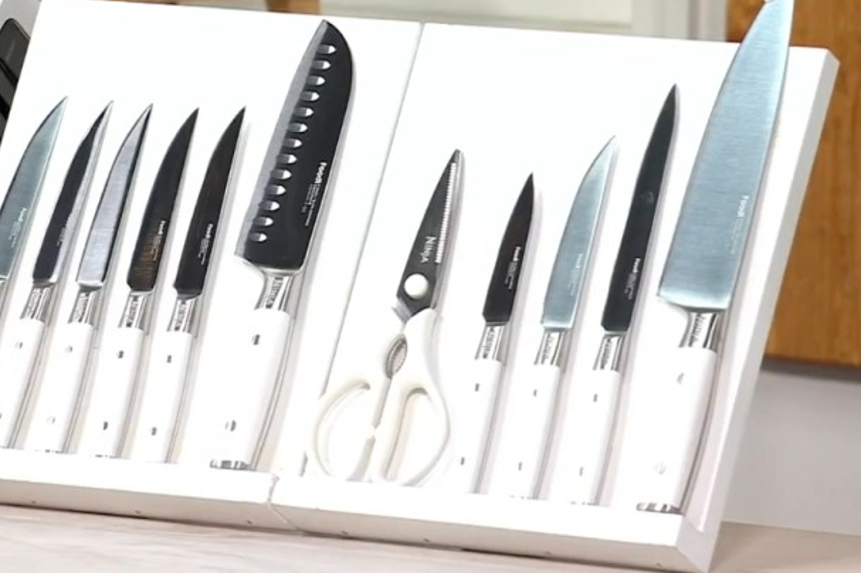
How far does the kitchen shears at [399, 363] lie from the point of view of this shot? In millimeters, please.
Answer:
1719 millimeters
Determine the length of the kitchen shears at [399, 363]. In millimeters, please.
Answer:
202 millimeters
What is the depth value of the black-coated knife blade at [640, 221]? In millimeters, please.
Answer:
1692 millimeters
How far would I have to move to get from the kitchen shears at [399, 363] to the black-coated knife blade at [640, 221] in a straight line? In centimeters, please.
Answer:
16.6 centimeters
